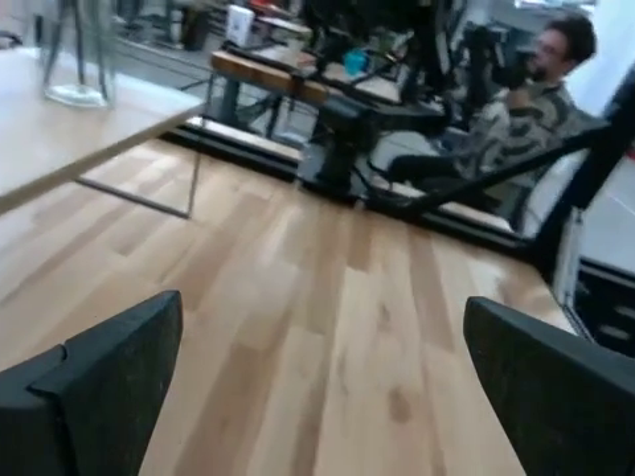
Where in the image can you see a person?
(539,91)

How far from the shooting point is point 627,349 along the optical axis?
0.79 metres

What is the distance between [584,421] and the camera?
0.238 feet

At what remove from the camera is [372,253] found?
1.991 feet

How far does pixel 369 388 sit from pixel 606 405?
0.33 m

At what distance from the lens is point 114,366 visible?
2.73 inches

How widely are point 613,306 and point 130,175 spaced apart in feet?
2.68

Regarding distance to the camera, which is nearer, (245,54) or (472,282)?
(472,282)

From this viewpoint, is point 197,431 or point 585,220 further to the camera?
point 585,220

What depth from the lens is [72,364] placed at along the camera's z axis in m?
0.06

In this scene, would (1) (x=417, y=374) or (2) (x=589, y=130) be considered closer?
(1) (x=417, y=374)

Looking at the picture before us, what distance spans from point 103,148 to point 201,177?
0.37m

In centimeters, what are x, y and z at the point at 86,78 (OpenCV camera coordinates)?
(-18.9, -13.1, 33.8)

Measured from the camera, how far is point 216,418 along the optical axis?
30.5 centimetres

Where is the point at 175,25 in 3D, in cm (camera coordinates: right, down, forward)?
(-159.8, -237.9, 470.3)

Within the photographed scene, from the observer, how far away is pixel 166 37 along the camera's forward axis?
187.07 inches

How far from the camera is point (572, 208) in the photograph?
0.70 m

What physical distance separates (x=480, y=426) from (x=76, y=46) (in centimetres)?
46.2
